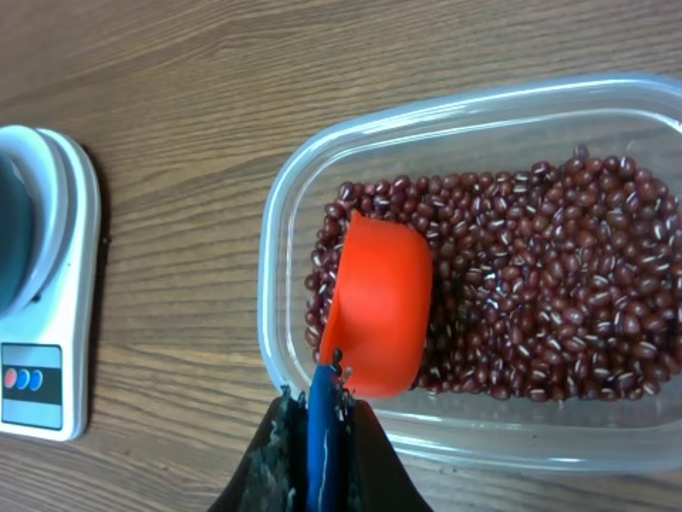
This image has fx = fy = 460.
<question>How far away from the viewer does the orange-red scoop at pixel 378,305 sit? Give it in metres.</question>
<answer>0.146 metres</answer>
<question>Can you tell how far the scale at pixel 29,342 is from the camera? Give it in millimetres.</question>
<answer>310 millimetres</answer>
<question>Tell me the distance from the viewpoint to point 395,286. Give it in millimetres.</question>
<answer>148 millimetres</answer>
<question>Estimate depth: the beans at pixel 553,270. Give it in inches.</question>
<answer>7.1 inches</answer>
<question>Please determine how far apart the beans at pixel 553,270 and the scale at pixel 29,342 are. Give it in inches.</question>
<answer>12.9 inches</answer>
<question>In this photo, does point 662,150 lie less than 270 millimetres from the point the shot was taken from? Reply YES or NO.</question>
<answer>YES</answer>
